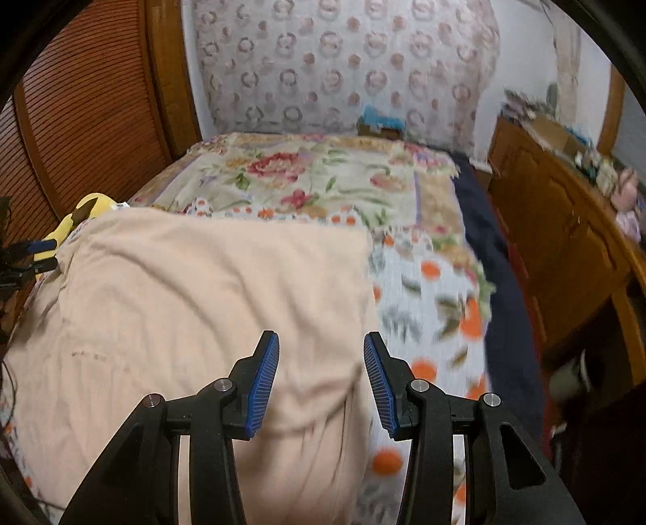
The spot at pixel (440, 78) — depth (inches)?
47.2 in from the camera.

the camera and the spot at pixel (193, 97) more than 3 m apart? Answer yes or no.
No.

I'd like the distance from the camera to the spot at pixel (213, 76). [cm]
It's 142.0 cm away.

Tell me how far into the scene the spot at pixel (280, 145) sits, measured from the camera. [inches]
Roughly 47.0 in from the viewpoint.

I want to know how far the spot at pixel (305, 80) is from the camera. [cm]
Close to 143.9 cm.

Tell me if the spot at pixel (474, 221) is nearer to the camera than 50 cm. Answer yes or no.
No.

